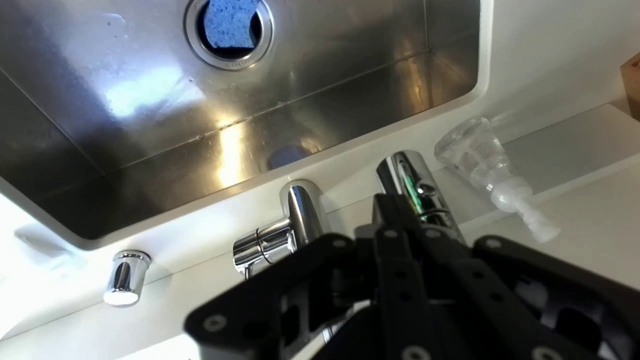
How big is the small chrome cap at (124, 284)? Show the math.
Real span: about 7.2 cm
Edge pixels: (119, 307), (134, 250)
Span in pixels = sqrt((134 - 119)^2 + (307 - 250)^2) = 59 px
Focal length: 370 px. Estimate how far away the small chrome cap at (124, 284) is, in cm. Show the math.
Depth = focal length * real span / span in pixels = 370 * 7.2 / 59 = 45.2 cm
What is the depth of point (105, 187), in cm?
58.3
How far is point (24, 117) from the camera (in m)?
0.51
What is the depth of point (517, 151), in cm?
53.9
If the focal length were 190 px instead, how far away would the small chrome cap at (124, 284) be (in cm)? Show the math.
Depth = focal length * real span / span in pixels = 190 * 7.2 / 59 = 23.2 cm
